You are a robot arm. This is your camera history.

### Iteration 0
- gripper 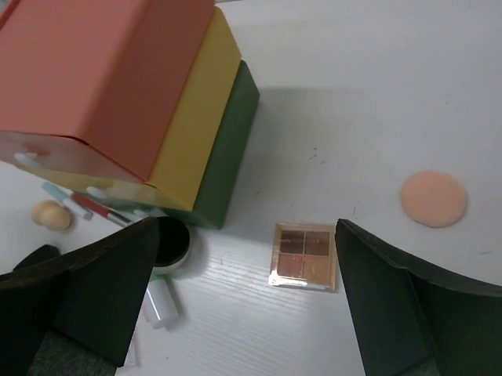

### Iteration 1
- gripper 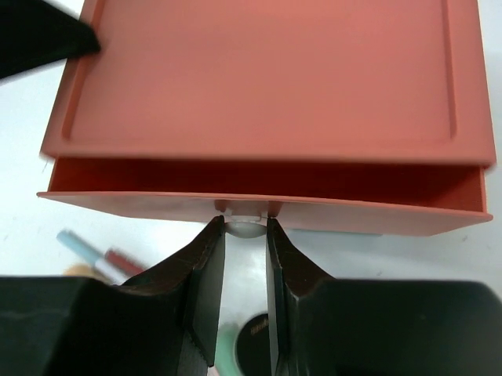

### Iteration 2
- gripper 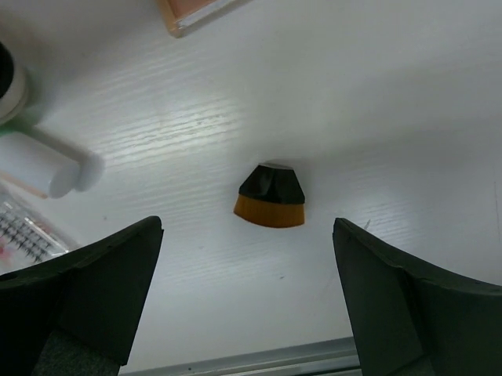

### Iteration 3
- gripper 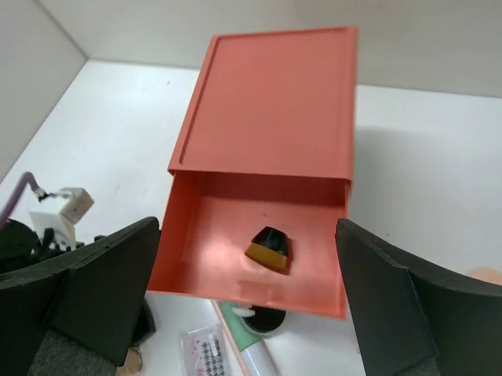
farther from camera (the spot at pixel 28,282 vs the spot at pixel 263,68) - The spot at pixel 263,68.
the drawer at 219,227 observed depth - 35.2 cm.
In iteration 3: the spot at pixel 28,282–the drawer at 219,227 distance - 28.4 cm.
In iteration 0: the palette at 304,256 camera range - 32.3 cm.
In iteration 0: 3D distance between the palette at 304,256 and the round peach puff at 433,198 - 14.4 cm.
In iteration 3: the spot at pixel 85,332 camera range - 8.7 cm.
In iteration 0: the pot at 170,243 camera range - 35.1 cm.
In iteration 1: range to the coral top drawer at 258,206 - 12.1 cm.
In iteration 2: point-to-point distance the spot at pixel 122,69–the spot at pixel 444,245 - 25.2 cm.
